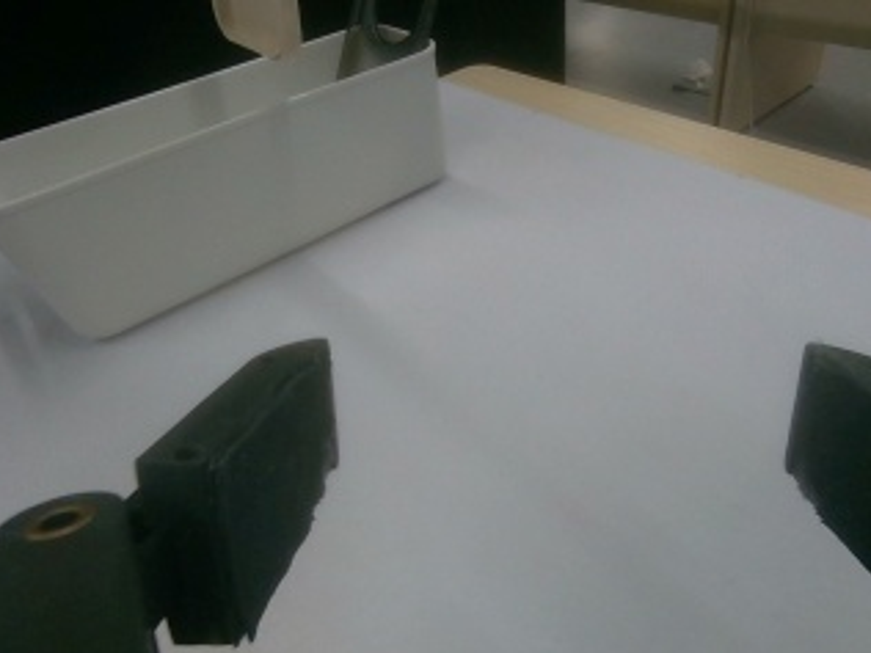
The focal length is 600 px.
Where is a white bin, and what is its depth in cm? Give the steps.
Pixel: (139, 199)
Opposite edges: (5, 254), (436, 115)
Size in pixels = √((436 - 5)² + (254 - 115)²) = 453 px
True size ≈ 25.5 cm
Distance = focal length × true size / size in pixels = 600 × 25.5 / 453 = 33.8 cm
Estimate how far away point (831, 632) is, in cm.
19.6
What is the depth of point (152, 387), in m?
0.32
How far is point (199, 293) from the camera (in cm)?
36.7
